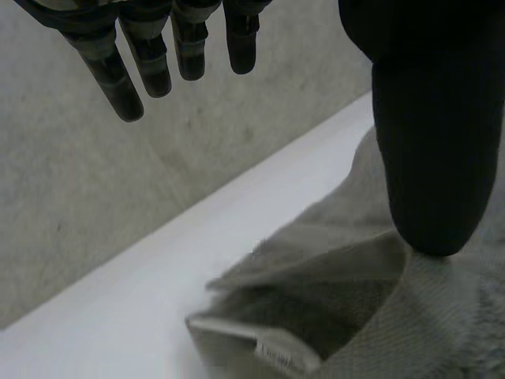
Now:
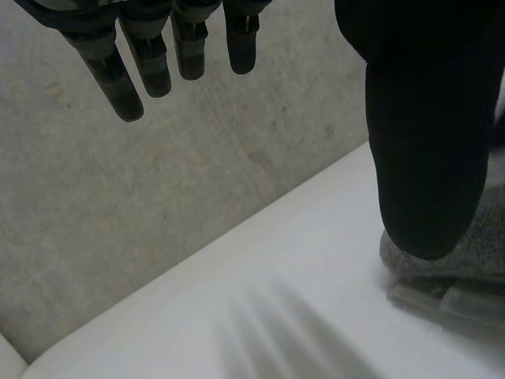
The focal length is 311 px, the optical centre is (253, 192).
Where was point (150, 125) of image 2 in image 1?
[39, 121]
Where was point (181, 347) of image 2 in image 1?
out of view
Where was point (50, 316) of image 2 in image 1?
out of view
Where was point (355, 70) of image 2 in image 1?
[273, 74]
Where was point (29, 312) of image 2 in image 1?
out of view
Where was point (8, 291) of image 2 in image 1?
out of view
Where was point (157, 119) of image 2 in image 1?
[49, 114]
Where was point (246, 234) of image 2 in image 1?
[156, 243]
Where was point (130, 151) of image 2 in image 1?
[13, 150]
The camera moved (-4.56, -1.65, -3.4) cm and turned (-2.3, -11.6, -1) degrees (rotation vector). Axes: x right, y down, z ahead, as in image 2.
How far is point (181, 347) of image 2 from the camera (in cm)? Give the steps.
Same point in image 1: out of view, so can't triangulate
Depth ≈ 36.7 cm
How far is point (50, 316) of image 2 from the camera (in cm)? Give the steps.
Same point in image 1: out of view, so can't triangulate
Depth ≈ 59.6 cm
